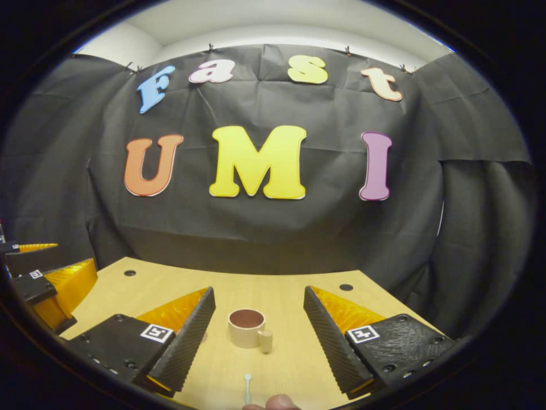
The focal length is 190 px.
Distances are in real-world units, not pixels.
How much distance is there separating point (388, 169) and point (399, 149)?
0.142m

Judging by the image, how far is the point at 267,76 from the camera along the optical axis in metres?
0.640

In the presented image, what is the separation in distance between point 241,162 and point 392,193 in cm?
63.3

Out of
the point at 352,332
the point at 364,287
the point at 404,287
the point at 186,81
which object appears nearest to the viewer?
the point at 352,332

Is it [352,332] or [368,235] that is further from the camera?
[368,235]

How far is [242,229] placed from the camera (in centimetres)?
66.2

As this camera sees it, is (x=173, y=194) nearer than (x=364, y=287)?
No

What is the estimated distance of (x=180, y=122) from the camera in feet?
2.101

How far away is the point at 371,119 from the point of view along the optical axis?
0.639 metres

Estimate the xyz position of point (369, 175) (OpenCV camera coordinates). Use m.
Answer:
(0.381, -0.132, 0.637)

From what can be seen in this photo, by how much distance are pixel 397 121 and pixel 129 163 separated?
4.101 ft

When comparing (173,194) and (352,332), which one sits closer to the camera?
(352,332)

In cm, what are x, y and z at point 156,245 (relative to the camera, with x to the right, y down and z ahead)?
(-49.4, 19.5, 64.6)

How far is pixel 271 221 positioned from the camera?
0.661 m

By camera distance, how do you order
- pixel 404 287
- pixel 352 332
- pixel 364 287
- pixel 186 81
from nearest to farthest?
pixel 352 332, pixel 364 287, pixel 186 81, pixel 404 287

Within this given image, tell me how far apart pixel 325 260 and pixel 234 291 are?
0.389 m

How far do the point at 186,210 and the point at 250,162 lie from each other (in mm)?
324

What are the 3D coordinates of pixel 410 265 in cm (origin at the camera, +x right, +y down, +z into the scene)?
(69.9, 33.5, 67.5)

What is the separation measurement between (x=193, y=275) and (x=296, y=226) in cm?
45.0

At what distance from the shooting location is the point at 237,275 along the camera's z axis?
66.2 centimetres

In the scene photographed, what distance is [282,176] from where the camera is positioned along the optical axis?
2.136ft

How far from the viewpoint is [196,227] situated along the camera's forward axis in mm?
655

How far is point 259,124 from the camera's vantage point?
0.641m
